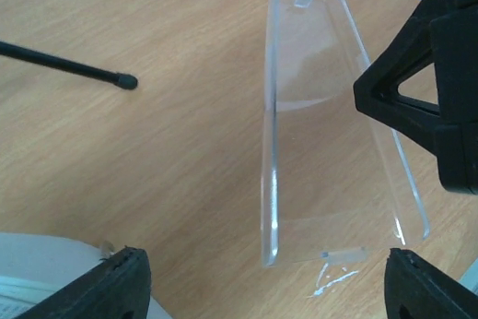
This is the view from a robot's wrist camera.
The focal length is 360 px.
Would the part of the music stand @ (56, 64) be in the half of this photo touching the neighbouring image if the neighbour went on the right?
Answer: no
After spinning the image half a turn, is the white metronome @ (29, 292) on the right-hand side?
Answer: yes
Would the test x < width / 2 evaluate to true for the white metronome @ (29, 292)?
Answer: yes
